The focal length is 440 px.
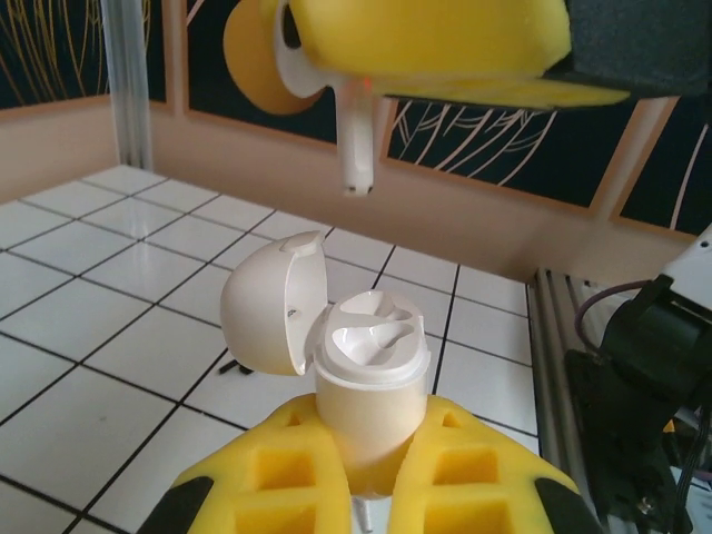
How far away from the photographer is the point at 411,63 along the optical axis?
0.063 meters

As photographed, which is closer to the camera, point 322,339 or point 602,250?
point 322,339

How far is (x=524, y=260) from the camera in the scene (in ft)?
2.295

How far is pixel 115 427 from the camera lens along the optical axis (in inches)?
13.06

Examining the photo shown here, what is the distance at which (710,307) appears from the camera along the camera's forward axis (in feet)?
1.053

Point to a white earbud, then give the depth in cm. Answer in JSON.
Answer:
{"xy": [356, 144], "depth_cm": 7.5}

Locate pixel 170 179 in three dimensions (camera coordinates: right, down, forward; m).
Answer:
(-0.309, -0.152, 0.740)

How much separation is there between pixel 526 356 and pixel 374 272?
0.218 meters

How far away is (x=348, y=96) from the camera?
73mm

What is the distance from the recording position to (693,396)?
13.15 inches

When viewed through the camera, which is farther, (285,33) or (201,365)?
(201,365)

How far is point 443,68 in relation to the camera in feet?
0.207

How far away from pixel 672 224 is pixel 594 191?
11.6cm

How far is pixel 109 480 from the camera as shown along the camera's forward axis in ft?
0.977

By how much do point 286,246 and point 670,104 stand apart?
0.657 metres

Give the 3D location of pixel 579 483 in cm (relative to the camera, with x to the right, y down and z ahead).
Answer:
(18.4, 17.5, 35.6)

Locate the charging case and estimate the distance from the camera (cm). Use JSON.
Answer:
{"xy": [367, 384], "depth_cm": 7.1}

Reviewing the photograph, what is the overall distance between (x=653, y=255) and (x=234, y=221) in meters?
0.620

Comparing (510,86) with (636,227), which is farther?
(636,227)
